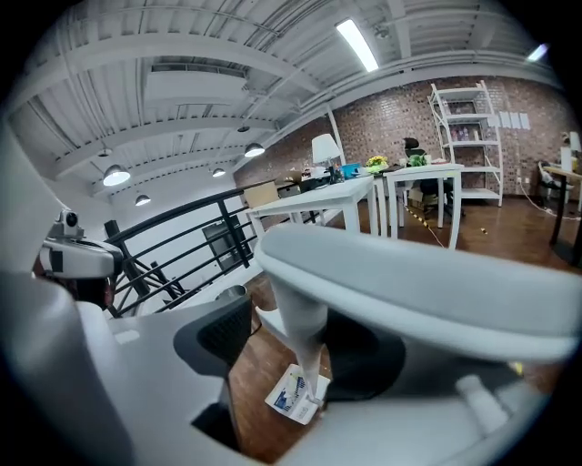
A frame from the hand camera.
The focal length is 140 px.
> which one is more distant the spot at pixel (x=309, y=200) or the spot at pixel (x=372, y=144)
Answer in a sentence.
It would be the spot at pixel (x=372, y=144).
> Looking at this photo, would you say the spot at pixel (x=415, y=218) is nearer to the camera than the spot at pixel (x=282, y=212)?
no
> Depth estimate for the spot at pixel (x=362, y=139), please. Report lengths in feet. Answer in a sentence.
The spot at pixel (x=362, y=139) sits about 8.5 ft away.
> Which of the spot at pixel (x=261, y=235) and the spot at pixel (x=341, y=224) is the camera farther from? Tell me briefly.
The spot at pixel (x=341, y=224).
